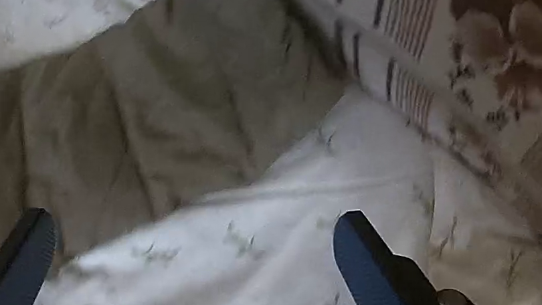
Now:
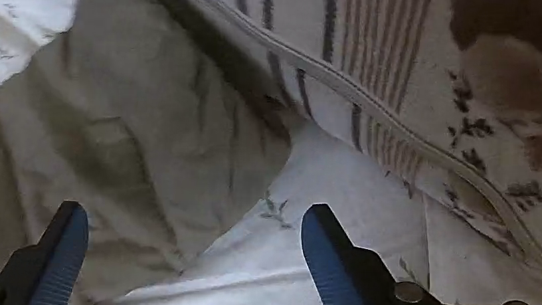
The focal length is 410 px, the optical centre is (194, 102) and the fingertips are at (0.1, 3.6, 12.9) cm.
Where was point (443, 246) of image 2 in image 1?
[445, 176]
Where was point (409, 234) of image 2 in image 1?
[422, 166]
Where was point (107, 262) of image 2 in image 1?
[194, 168]
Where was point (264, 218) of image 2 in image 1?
[317, 144]
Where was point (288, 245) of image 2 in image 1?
[332, 166]
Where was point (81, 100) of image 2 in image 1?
[181, 48]
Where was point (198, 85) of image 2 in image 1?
[284, 40]
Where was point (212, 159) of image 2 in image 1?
[289, 91]
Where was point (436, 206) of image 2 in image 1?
[440, 147]
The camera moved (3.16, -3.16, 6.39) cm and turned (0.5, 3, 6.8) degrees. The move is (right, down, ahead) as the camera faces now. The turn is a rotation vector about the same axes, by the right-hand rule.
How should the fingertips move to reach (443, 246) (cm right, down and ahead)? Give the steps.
In image 1: (445, 176)
Lens distortion: too large to triangulate
Estimated depth ≈ 13.5 cm
Right of the camera ≈ 10.0 cm
Down from the camera ≈ 5.8 cm
From the fingertips = (right, down, depth) − fingertips = (10.0, 5.8, 13.5) − (0.1, 3.6, 12.9) = (9.9, 2.2, 0.6) cm
Would closing now pinch that exact spot? no
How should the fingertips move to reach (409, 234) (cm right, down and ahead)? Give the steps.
In image 1: (422, 166)
Lens distortion: too large to triangulate
Estimated depth ≈ 14.9 cm
Right of the camera ≈ 9.1 cm
Down from the camera ≈ 5.5 cm
From the fingertips = (right, down, depth) − fingertips = (9.1, 5.5, 14.9) − (0.1, 3.6, 12.9) = (9.0, 1.9, 2.0) cm
Would closing now pinch that exact spot? no
